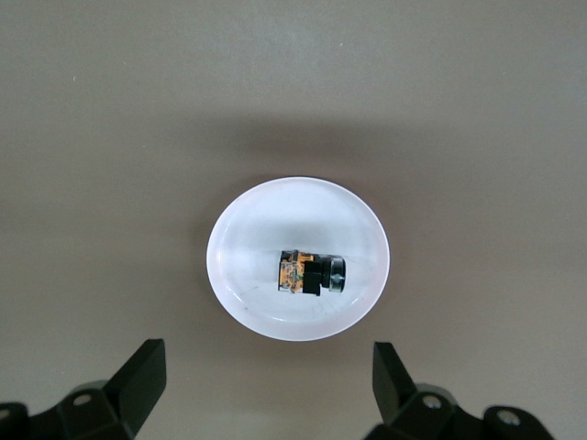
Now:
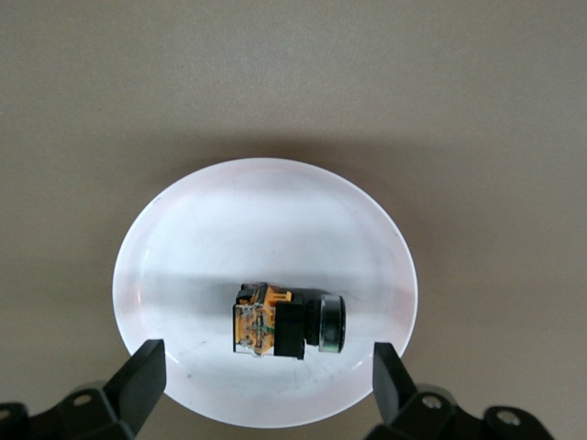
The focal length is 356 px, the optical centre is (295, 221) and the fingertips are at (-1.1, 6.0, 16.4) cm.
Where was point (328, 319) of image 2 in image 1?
[335, 272]
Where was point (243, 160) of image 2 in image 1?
[287, 178]
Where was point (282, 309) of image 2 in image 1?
[308, 265]
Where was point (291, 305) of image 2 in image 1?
[313, 263]
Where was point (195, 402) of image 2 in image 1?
[250, 324]
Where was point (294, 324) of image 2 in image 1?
[315, 274]
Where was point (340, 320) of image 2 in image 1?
[342, 274]
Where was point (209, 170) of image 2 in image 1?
[266, 184]
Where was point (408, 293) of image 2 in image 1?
[384, 259]
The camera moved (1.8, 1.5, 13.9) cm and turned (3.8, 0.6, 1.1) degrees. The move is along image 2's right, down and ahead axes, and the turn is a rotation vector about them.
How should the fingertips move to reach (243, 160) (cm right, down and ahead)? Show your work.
In image 1: (287, 178)
Lens distortion: small
Corrected for the turn = (287, 178) rotated by (-3.8, -0.6, -1.1) degrees = (283, 202)
Parallax in y = 202 - 160 = 42 px
Pixels from centre = 202 - 221 = -19 px
Depth = (focal length * move down - pixels from centre * move ahead) / parallax = (356 * 1.5 - (-19) * 13.9) / 42 = (534 - (-264.1)) / 42 = 798.1 / 42 = 19.0 cm
Right of the camera = (x - centre x) * depth / focal length = (243 - 295) * 19.0 / 356 = -2.8 cm
Down from the camera = (y - centre y) * depth / focal length = (160 - 221) * 19.0 / 356 = -3.3 cm
From the fingertips = (right, down, depth) - fingertips = (-2.8, -3.3, 19.0) - (-1.1, 6.0, 16.4) = (-1.7, -9.3, 2.6) cm
Between the fingers? no
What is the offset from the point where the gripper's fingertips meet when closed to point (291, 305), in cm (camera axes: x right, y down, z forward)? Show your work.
In image 1: (313, 263)
Lens distortion: small, but the shift is too small to rely on once the turn is undone
Depth by eye ≈ 20.9 cm
Right of the camera = (x - centre x) * depth / focal length = (291 - 295) * 20.9 / 356 = -0.2 cm
Down from the camera = (y - centre y) * depth / focal length = (305 - 221) * 20.9 / 356 = 4.9 cm
From the fingertips = (right, down, depth) - fingertips = (-0.2, 4.9, 20.9) - (-1.1, 6.0, 16.4) = (0.9, -1.1, 4.5) cm
Between the fingers? no
